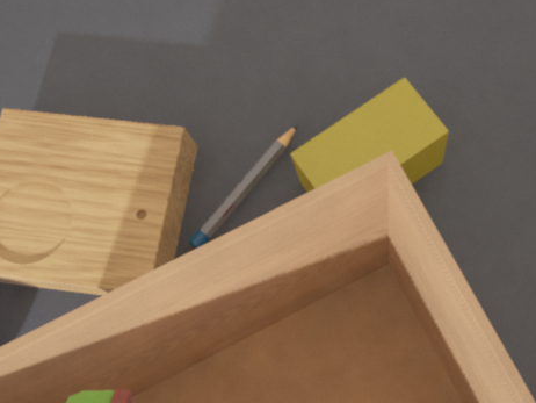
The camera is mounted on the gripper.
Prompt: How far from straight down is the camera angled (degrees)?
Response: ~18 degrees

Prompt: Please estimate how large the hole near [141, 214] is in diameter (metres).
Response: ~0.006 m

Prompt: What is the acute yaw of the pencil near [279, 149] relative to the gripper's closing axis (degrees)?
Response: ~51 degrees

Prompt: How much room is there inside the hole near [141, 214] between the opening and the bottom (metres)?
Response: ~0.003 m

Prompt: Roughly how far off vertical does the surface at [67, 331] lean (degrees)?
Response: ~1 degree

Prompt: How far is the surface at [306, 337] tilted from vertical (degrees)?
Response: ~90 degrees

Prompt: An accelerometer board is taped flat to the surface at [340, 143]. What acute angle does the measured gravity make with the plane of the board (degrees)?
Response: ~90 degrees

